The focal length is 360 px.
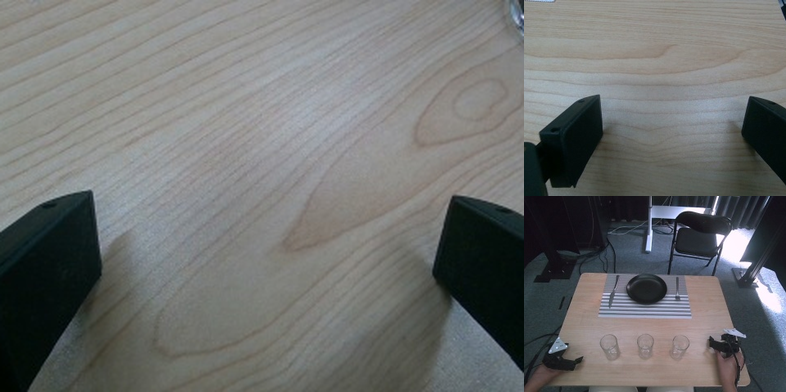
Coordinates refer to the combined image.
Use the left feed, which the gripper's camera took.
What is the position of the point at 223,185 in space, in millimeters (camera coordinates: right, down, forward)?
(-12, -3, 108)

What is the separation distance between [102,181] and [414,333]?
0.097 meters

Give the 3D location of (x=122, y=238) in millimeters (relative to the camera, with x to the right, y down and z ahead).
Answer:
(-40, 12, 98)

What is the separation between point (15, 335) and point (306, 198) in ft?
0.259

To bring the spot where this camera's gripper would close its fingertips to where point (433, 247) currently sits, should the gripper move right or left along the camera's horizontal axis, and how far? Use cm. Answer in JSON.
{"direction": "right", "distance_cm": 4.8}

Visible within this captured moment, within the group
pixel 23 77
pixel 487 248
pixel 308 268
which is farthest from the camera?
pixel 23 77

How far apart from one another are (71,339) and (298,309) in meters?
0.059

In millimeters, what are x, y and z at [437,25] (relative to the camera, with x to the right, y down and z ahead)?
(69, -67, 145)

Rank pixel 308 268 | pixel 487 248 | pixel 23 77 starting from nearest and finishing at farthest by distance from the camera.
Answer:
pixel 487 248, pixel 308 268, pixel 23 77

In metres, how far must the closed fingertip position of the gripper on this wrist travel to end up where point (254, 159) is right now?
0.019

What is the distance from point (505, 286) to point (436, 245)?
3.3 centimetres

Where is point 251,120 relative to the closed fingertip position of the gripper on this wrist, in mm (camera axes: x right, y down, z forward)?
(-4, -33, 5)

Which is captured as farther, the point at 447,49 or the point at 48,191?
the point at 447,49

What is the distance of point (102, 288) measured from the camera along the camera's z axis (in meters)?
0.092

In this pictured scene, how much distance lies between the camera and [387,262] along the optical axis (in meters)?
0.102

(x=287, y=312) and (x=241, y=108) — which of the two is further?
(x=241, y=108)

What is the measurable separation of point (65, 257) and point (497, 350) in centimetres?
10.6

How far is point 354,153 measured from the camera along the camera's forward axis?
0.382 ft

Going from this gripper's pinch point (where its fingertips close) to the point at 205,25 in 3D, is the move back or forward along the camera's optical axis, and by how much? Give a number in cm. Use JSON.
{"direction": "forward", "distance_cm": 2.3}

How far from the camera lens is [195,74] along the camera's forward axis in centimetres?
12.6

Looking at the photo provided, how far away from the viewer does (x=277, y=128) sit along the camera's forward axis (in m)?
0.118

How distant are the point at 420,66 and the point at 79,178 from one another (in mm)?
125

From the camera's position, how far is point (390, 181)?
113 mm

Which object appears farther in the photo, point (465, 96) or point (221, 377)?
point (465, 96)

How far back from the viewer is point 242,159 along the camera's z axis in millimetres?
112

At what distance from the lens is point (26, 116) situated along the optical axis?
0.372ft

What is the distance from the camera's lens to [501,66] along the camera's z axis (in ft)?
0.450
